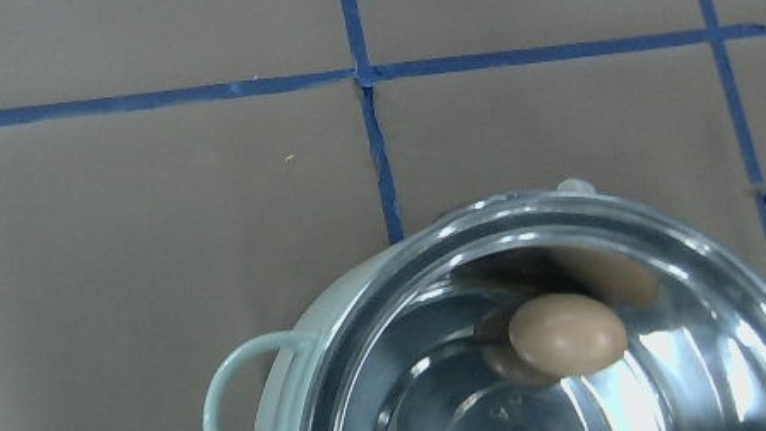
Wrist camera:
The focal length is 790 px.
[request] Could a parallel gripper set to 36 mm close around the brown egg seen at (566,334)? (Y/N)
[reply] N
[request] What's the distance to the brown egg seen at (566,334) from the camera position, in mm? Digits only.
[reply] 396
